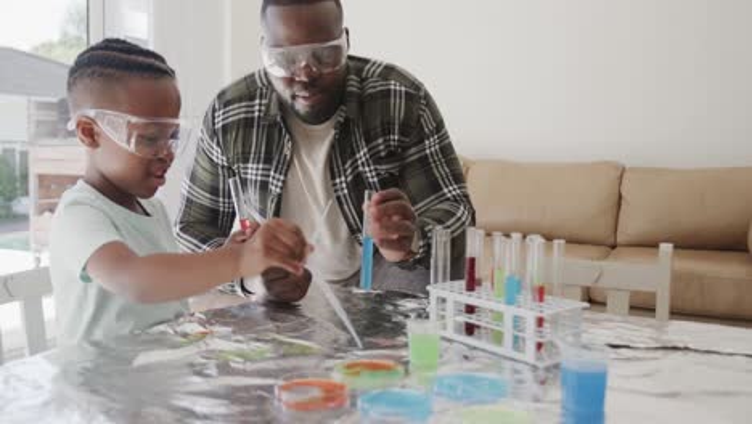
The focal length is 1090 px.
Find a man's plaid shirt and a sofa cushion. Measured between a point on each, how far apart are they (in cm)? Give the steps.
Man's plaid shirt: pixel (357, 156), depth ~ 215.4 cm
Sofa cushion: pixel (547, 199), depth ~ 382.0 cm
Difference across the image ~ 64.2 cm
Depth difference = 382.0 - 215.4 = 166.6 cm
Total distance = sqrt(difference across the image**2 + depth difference**2) = sqrt(64.2**2 + 166.6**2) = 178.5 cm
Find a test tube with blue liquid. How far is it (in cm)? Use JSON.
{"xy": [498, 281], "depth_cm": 158.6}
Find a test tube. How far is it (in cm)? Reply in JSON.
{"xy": [513, 280], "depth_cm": 155.4}
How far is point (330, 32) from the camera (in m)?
1.964
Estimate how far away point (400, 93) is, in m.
2.186
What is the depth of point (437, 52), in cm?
435.9
